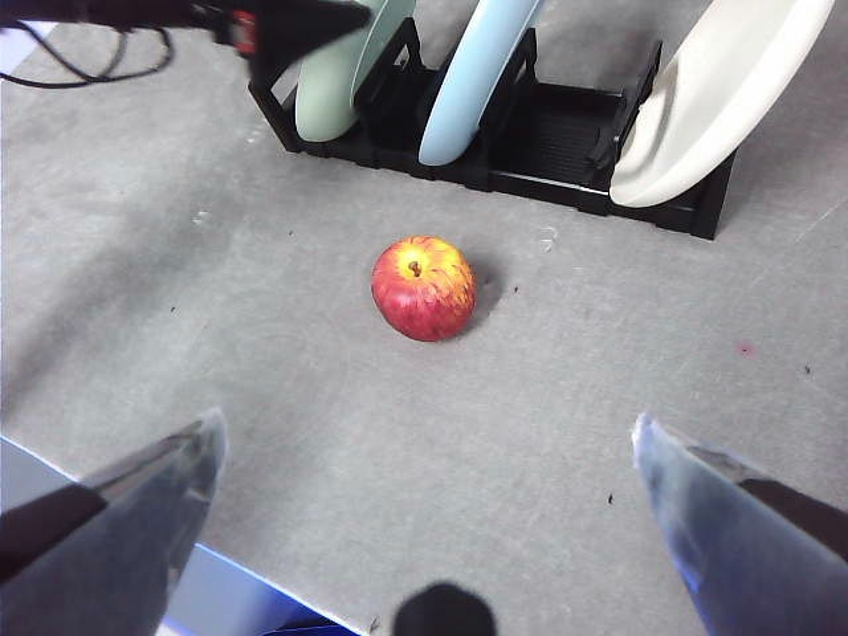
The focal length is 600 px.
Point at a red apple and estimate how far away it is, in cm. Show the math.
Location: (422, 278)
Opposite edges: (371, 288), (475, 288)
Size in the image = 475 - 371 = 104 px
True size ≈ 7.3 cm
Depth = focal length × true size / size in the image = 600 × 7.3 / 104 = 42.1 cm
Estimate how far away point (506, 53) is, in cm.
38.1
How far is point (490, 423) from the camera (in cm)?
40.9
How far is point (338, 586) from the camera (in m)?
0.380
